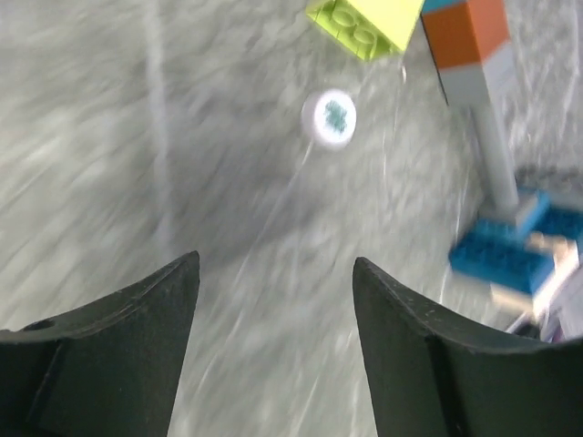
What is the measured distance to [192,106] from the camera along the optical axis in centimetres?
16.8

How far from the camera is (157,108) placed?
16.1 cm

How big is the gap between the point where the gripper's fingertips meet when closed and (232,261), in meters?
0.051

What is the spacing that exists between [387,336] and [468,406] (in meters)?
0.038

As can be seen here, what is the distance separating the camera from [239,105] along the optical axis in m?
0.179

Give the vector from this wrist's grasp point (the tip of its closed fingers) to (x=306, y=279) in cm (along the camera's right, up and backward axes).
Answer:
(1.6, -1.8, -7.2)

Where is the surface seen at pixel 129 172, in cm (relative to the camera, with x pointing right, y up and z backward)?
(-7.2, 2.2, -16.0)

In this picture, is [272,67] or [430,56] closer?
[272,67]

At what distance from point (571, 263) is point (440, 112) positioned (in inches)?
5.98

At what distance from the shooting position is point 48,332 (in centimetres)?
6.6

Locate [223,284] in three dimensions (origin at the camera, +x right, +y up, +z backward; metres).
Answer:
(-0.036, -0.034, -0.193)

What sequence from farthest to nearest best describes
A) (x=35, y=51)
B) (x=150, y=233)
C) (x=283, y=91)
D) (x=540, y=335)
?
1. (x=540, y=335)
2. (x=283, y=91)
3. (x=150, y=233)
4. (x=35, y=51)

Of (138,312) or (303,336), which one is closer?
(138,312)

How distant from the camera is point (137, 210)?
0.164m

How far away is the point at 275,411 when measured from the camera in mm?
228

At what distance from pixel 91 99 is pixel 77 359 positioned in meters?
0.121

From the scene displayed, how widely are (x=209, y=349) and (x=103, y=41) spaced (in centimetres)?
15.7

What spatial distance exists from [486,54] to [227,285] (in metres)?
0.210

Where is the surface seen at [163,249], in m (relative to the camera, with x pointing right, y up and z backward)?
(-0.062, -0.014, -0.173)

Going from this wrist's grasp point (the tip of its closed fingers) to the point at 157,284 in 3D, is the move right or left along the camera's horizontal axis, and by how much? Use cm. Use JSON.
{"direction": "left", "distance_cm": 3.4}

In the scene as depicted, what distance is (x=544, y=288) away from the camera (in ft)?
0.820

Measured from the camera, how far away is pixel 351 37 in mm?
199

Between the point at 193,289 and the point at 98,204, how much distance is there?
60mm

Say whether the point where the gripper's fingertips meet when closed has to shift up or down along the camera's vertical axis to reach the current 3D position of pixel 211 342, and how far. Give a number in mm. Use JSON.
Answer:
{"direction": "down", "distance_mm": 50}

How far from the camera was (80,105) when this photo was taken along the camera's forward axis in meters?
0.146

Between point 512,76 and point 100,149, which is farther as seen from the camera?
point 512,76

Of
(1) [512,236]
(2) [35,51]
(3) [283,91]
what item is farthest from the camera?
(1) [512,236]
